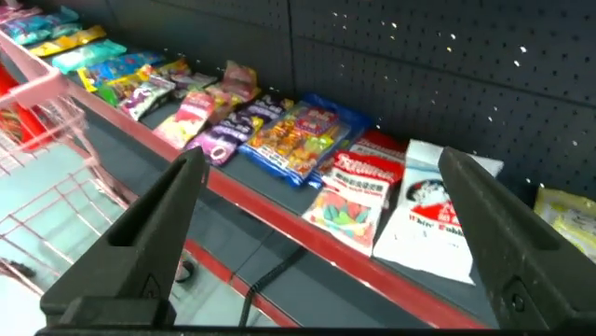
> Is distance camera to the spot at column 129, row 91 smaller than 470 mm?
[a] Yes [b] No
[b] No
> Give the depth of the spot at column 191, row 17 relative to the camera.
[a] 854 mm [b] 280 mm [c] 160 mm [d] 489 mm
[a] 854 mm
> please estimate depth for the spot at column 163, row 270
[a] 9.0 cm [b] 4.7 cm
[a] 9.0 cm
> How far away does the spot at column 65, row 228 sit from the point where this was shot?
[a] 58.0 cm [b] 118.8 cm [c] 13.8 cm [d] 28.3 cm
[b] 118.8 cm
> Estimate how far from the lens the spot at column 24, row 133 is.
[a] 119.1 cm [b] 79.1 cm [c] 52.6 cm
[c] 52.6 cm
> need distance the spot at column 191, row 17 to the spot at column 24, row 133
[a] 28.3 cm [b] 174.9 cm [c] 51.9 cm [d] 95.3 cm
[c] 51.9 cm
